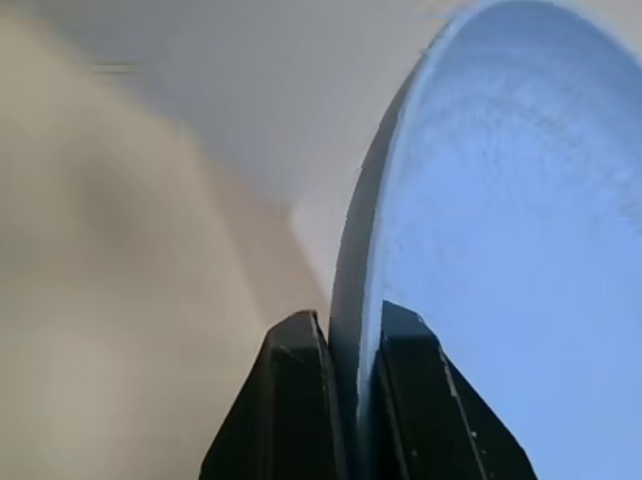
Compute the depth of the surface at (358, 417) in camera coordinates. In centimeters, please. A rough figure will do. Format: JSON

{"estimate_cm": 7}

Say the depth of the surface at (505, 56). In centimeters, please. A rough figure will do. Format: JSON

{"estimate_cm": 15}

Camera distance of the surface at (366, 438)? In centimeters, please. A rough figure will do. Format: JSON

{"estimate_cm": 7}

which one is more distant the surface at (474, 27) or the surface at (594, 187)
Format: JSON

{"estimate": "surface at (594, 187)"}

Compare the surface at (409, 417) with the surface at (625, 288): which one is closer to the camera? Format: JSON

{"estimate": "surface at (409, 417)"}

